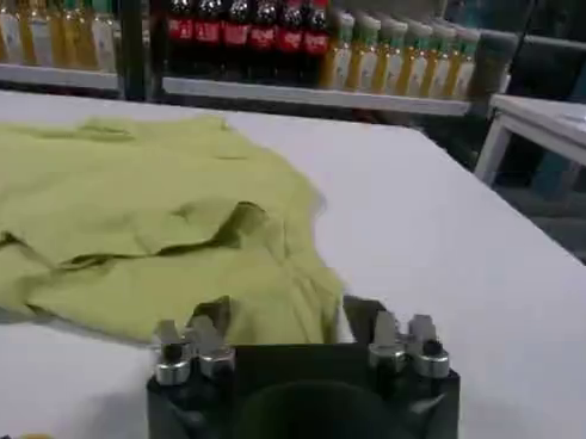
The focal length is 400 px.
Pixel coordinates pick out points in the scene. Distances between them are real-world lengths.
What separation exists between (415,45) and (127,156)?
38.13 inches

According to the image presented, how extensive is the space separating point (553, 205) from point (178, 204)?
2.547 metres

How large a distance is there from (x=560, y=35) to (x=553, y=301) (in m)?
2.187

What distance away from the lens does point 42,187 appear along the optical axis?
0.313 metres

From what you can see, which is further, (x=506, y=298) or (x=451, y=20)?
(x=451, y=20)

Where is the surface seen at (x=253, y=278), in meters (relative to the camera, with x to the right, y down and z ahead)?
(-0.025, 0.037, 0.244)

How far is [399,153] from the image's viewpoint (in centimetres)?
52.8

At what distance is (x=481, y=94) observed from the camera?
1.141 metres

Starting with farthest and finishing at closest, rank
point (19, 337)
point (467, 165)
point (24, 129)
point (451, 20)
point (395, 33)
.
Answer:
point (451, 20) > point (467, 165) > point (395, 33) > point (24, 129) > point (19, 337)

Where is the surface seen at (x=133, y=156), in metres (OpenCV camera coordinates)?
(-0.159, -0.062, 0.388)

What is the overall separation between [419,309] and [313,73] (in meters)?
0.975

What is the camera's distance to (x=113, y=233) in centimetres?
26.4

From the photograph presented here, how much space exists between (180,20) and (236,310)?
97.4 cm

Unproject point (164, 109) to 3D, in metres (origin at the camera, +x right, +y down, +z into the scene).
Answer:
(-0.185, -0.157, 0.560)

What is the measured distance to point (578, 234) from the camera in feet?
6.724

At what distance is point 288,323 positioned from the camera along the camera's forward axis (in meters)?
0.215

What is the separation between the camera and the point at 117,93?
100.1 cm

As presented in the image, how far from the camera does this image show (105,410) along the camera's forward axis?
162mm

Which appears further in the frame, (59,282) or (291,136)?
(291,136)

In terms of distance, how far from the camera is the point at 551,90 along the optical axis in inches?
80.66

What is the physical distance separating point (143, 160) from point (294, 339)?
263 mm

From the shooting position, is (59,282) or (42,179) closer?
(59,282)

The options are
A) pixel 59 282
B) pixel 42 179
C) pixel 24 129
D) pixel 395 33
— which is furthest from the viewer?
pixel 395 33
